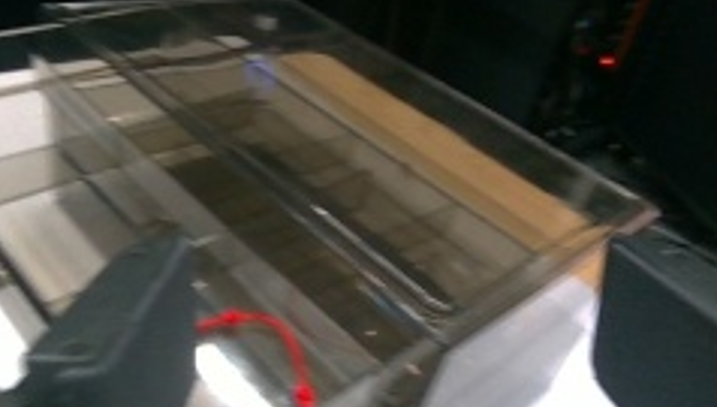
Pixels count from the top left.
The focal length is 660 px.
Answer this for the image: the surface at <329, 339> closer to the camera than the surface at <118, 167>?
Options: No | Yes
Yes
Of the surface at <655, 402> and the surface at <495, 97>, is the latter farther from the camera?
Options: No | Yes
Yes
Depth-wise, which is further back, the surface at <387, 161> or the surface at <206, 188>?
Options: the surface at <206, 188> | the surface at <387, 161>
the surface at <387, 161>
